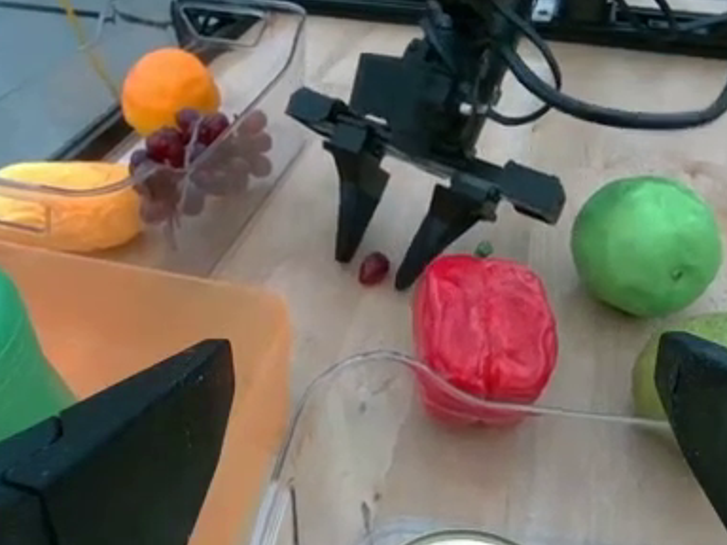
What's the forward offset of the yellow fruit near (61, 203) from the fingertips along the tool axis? 21.7 cm.
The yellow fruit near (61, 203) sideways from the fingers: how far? 18.3 cm left.
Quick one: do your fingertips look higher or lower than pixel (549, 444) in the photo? Higher.
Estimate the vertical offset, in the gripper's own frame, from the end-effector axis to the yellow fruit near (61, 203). 3.3 cm down.
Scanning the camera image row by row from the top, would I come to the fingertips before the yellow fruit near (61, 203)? No.
